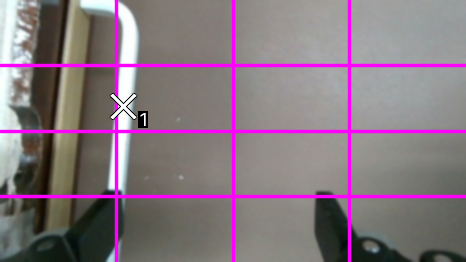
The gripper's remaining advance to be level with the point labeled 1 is 6 millimetres.
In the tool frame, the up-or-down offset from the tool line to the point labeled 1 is 51 millimetres up.
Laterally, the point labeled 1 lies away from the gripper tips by 49 millimetres to the left.
